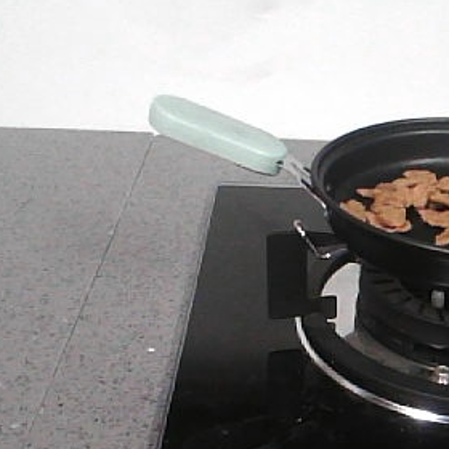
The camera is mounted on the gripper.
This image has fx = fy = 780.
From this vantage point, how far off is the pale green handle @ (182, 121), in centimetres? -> It's 35.7 cm away.
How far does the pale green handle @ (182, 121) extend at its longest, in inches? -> I'd guess 2.5 in.
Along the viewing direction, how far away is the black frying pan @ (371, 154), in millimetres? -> It's about 443 mm away.
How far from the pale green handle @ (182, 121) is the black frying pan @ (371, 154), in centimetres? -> Just about 12.4 cm.
